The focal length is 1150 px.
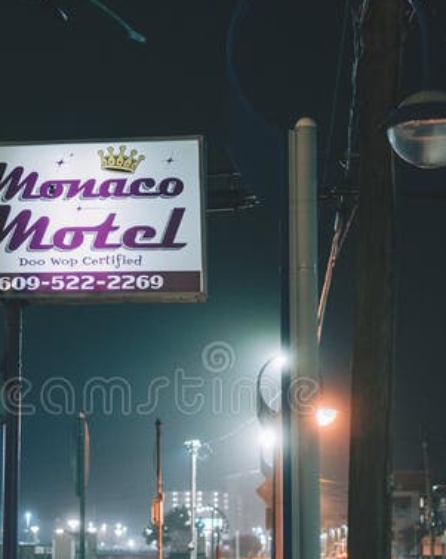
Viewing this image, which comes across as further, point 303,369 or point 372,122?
point 372,122

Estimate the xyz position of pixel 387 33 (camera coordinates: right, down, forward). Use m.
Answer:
(1.40, -2.11, 10.28)

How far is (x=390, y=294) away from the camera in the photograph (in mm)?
9792

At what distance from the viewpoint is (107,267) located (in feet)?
40.3

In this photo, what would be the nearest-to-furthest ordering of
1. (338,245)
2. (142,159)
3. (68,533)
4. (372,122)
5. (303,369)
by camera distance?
1. (303,369)
2. (372,122)
3. (142,159)
4. (338,245)
5. (68,533)

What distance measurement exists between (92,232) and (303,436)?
16.7 ft

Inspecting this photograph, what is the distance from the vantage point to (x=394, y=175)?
33.1 ft

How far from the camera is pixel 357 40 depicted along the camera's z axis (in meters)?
14.1

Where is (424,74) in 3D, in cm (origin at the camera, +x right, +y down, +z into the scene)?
(141, -143, 840)

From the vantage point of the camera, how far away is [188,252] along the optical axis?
1254 centimetres

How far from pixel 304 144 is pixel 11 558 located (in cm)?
404

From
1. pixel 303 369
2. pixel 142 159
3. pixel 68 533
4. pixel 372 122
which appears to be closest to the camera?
pixel 303 369

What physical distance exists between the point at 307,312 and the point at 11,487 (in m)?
3.08

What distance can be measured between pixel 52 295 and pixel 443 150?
16.4 feet

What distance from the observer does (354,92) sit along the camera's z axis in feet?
44.9

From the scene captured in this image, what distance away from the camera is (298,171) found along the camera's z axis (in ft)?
27.4

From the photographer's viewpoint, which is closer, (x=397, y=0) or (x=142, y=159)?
(x=397, y=0)

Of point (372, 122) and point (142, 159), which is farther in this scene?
point (142, 159)

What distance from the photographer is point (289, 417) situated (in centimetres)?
809

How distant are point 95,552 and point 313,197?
223ft

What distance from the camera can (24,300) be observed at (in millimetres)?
10956

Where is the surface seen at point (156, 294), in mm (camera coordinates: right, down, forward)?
(-715, 160, 12340)

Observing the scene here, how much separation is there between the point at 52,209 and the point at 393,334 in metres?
4.31
